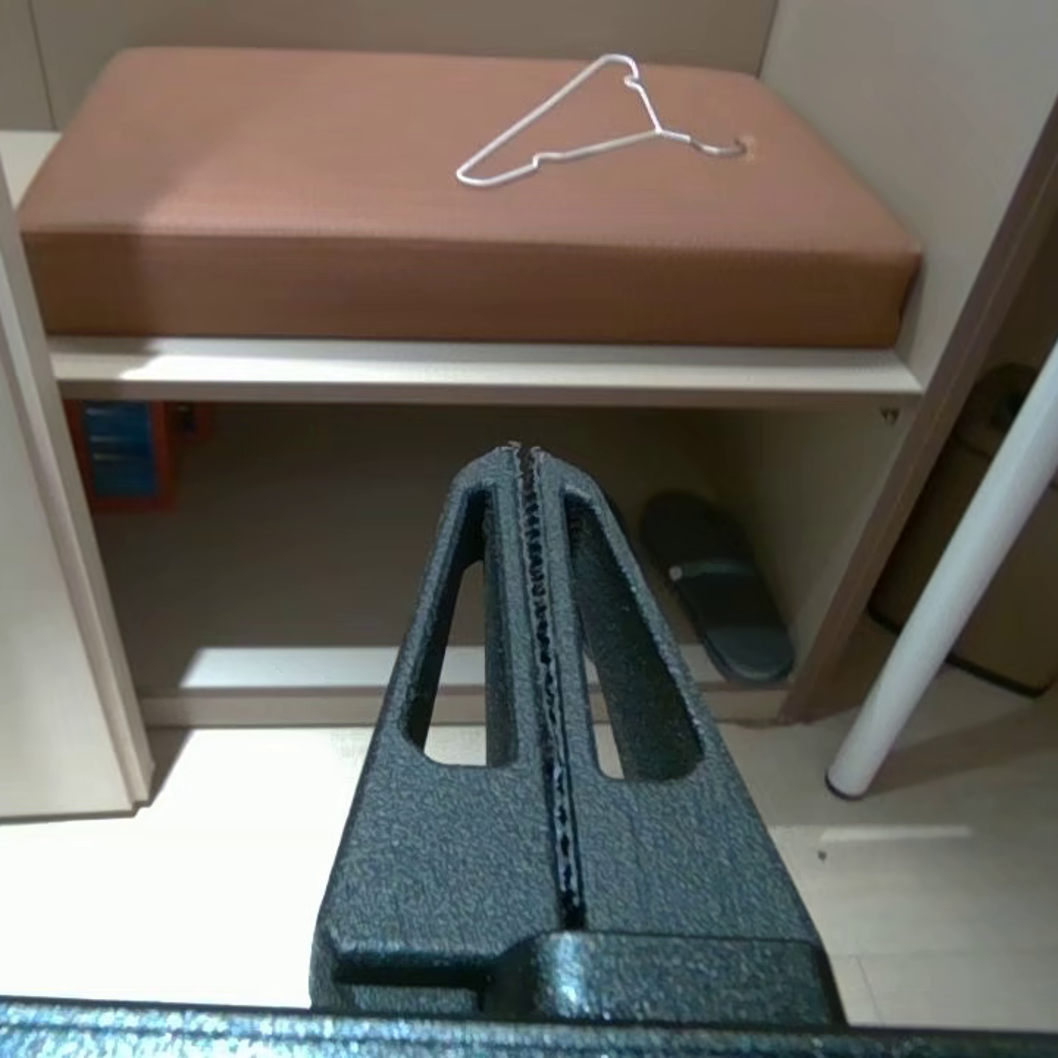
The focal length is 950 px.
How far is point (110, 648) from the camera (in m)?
0.79
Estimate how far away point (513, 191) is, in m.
0.76
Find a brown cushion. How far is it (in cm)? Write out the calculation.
Pixel: (244, 207)
Opposite edges: (30, 189), (879, 204)
Span in pixels = sqrt((879 - 30)**2 + (204 - 189)**2) = 849 px
True span ~ 68.2 cm
Distance = focal length * true span / span in pixels = 950 * 68.2 / 849 = 76.3 cm
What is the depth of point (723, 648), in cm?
97.4
